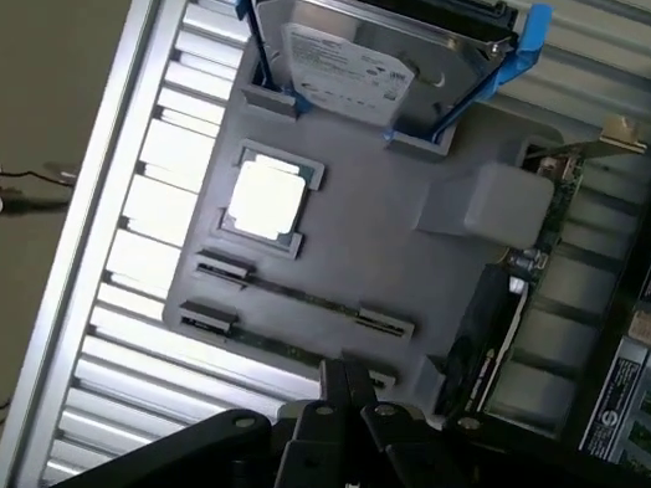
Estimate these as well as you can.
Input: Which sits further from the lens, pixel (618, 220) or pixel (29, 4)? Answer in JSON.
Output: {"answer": "pixel (29, 4)"}
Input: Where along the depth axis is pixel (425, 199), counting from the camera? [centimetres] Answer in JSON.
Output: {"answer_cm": 32.5}
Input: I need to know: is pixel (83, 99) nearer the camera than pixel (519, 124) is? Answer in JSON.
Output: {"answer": false}
